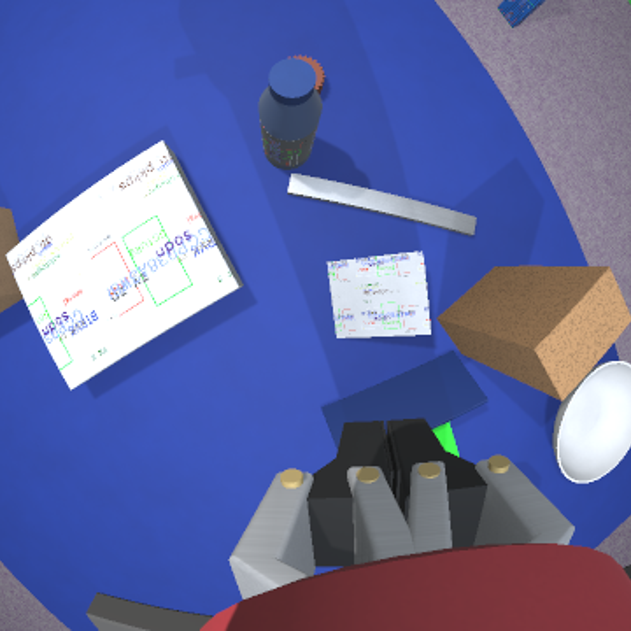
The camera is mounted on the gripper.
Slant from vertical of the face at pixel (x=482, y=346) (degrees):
0°
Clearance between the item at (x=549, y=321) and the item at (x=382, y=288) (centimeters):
2.7 centimeters
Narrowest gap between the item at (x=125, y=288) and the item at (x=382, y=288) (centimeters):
8.3 centimeters
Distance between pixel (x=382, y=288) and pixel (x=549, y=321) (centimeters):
15.8 centimeters
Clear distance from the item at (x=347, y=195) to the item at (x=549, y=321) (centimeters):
4.5 centimeters
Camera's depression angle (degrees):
82°
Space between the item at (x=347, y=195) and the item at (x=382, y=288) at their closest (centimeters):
3.4 centimeters
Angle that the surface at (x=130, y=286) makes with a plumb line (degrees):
90°
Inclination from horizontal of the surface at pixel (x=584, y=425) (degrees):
0°
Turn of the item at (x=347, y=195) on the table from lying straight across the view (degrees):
10°
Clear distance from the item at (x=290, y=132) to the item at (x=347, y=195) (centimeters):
0.6 centimeters
